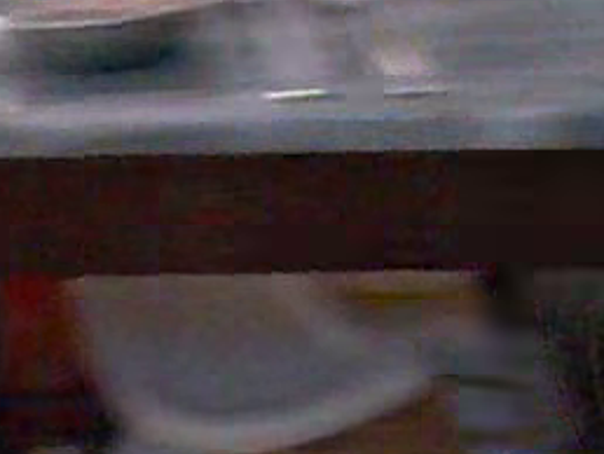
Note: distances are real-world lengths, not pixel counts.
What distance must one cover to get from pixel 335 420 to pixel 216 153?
525 mm

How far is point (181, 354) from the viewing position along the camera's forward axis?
89.8cm

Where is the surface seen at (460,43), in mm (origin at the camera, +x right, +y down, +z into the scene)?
(72, -85, 452)

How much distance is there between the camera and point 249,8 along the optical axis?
19.34 inches

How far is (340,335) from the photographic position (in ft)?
3.045

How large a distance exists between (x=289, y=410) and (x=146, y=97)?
1.662 feet

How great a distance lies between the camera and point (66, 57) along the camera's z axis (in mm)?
402

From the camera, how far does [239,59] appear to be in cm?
42.9

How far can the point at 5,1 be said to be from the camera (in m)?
0.451

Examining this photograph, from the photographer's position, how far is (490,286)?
105.3cm

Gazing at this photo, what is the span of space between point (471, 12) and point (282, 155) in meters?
0.161

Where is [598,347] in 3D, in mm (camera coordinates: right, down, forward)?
(31, 13, 103)

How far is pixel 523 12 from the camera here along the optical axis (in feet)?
1.614

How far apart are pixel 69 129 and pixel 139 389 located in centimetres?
52.7

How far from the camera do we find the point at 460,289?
3.392 ft

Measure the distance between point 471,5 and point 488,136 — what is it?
14.1 centimetres

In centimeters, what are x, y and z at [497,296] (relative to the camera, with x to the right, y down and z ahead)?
(20.8, 7.6, 104.1)
